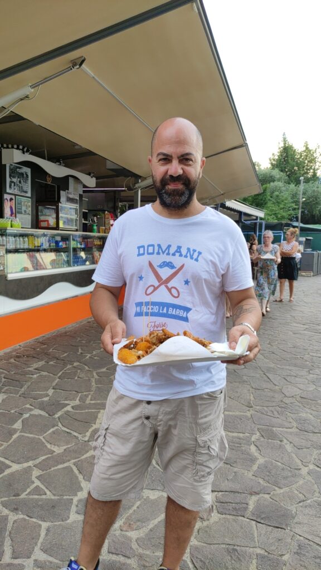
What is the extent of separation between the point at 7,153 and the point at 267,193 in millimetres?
44679

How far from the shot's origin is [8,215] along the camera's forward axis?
7832 mm

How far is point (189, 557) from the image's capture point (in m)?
2.21

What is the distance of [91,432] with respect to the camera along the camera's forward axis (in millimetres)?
3549

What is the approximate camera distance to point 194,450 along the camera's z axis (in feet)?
5.80

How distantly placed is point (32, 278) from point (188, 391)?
5275 millimetres

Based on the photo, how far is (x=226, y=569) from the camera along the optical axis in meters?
2.13

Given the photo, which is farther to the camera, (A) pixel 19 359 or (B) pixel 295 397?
(A) pixel 19 359

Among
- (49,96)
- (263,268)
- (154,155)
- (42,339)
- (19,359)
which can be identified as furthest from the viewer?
(263,268)

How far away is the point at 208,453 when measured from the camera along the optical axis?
1.78 meters

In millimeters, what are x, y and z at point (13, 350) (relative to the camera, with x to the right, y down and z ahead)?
(-2357, 1060, 5906)

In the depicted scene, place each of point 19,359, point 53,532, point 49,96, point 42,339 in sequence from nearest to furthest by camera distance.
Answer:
point 53,532
point 49,96
point 19,359
point 42,339

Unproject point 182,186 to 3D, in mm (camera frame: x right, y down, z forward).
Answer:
(103, -461, 1727)

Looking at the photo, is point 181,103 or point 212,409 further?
point 181,103

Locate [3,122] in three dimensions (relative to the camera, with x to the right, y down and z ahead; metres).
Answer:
(-2.59, -2.68, 6.05)

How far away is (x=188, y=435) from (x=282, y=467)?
6.00ft

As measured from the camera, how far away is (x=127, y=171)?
27.6 feet

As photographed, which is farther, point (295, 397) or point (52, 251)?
point (52, 251)

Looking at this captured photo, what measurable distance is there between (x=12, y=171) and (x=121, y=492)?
755 centimetres

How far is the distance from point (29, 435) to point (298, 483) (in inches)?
94.1

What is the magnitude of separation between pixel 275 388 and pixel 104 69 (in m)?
4.38

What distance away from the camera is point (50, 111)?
478 centimetres

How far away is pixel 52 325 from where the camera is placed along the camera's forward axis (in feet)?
23.1
